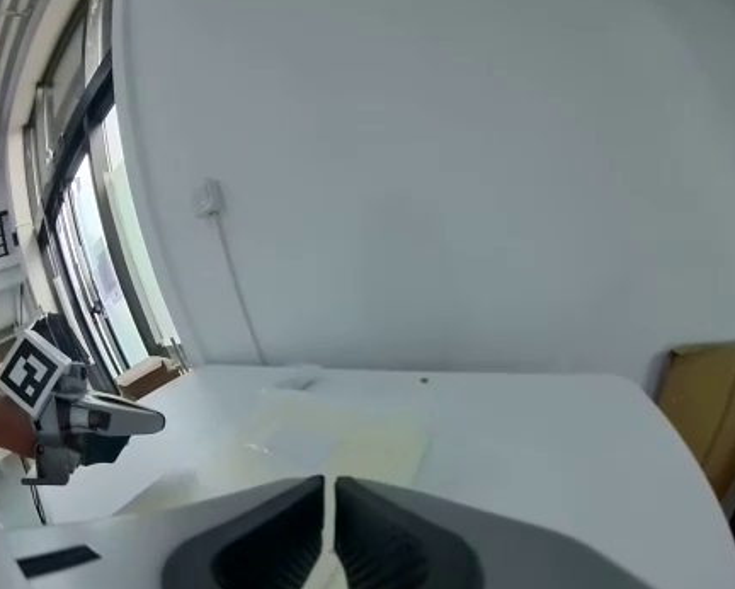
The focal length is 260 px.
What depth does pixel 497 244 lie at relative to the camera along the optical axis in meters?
0.473

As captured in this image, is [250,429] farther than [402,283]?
No

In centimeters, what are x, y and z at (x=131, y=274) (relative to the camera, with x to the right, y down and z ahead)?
(-154.4, -20.9, 132.3)

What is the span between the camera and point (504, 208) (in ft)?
1.497

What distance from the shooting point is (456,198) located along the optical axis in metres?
0.477

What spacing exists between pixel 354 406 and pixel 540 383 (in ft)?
1.008

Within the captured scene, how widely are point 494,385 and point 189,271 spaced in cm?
88.0

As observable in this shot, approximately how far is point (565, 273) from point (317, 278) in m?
0.514

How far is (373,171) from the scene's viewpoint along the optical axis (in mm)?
508

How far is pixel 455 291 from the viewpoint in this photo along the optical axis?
0.511 metres

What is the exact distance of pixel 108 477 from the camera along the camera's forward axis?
249 mm

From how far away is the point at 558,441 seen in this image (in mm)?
246

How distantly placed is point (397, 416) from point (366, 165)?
46.4 cm

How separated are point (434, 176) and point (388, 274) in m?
0.210

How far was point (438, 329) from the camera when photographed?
1.753ft

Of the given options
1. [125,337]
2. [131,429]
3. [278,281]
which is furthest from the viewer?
[125,337]

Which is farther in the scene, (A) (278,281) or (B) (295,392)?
(A) (278,281)

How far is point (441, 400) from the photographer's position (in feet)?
1.218

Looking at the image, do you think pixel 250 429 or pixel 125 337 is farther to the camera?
pixel 125 337

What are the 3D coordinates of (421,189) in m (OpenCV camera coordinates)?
(0.103, -0.200, 0.491)

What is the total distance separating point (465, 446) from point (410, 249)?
0.369 m

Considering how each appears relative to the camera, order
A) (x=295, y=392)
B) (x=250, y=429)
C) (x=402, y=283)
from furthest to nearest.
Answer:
(x=402, y=283) → (x=295, y=392) → (x=250, y=429)

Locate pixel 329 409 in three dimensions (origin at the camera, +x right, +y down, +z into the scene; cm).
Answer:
(-6.1, 18.7, 38.8)
